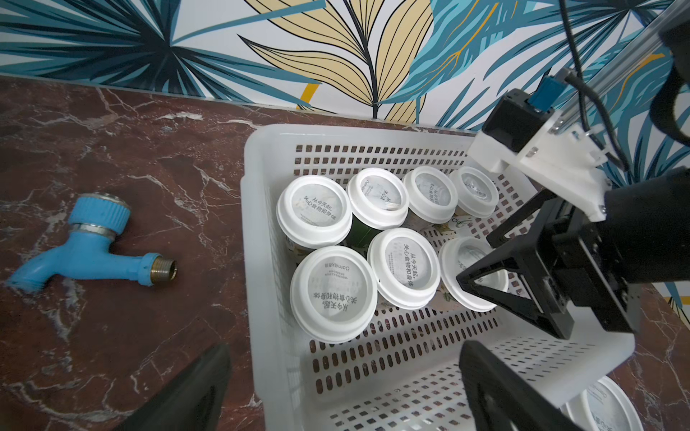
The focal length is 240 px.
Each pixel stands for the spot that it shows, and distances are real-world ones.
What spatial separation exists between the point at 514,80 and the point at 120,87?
2.373 ft

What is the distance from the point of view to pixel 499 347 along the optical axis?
27.8cm

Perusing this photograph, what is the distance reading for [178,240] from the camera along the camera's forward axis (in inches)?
10.03

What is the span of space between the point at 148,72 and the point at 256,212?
340 millimetres

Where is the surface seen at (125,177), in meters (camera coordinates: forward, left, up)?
(0.273, 0.248, 0.038)

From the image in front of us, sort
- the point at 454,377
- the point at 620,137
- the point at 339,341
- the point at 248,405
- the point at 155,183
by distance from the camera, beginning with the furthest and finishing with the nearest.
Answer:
the point at 620,137, the point at 155,183, the point at 454,377, the point at 248,405, the point at 339,341

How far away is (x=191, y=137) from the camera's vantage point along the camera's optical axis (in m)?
0.328

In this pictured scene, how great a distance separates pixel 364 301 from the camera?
195 mm

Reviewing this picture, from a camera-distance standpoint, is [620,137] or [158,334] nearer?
[158,334]

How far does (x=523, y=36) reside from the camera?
456 mm

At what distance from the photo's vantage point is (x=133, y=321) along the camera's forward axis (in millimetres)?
210

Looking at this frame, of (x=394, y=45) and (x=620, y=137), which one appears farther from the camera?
(x=620, y=137)

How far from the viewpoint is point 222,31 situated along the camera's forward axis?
0.336m

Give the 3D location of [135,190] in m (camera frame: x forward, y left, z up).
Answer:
(0.268, 0.232, 0.024)

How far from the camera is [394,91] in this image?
47.8 cm

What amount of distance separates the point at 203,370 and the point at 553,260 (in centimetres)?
20.3

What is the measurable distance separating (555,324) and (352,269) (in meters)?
0.142

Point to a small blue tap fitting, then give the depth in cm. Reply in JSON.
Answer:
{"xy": [88, 246], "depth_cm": 20.7}
